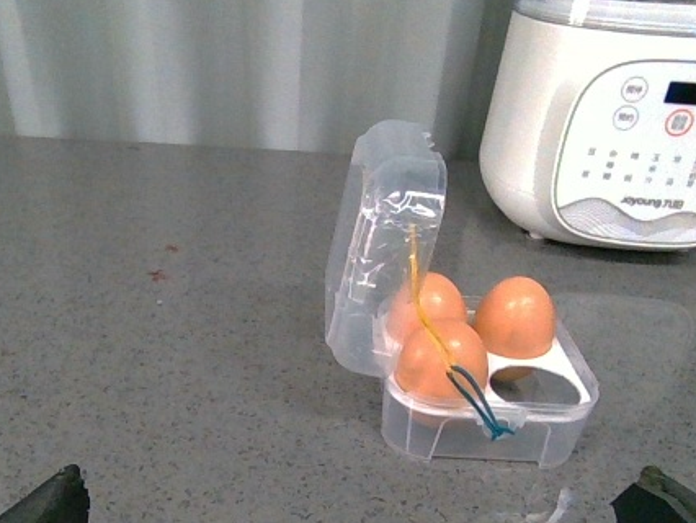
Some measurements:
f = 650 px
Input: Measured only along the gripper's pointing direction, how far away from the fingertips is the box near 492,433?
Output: 0.155 m from the fingertips.
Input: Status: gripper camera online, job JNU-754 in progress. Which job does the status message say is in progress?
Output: JNU-754
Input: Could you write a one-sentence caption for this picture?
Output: An open clear plastic egg carton holding three brown eggs sits on a speckled grey countertop near a white kitchen appliance.
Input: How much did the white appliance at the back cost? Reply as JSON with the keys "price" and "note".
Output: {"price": null, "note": "The photo doesn't show what the appliance cost."}
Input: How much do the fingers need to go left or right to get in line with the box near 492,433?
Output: 0.079 m to the right.
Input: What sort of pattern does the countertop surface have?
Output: Fine dark and light speckles
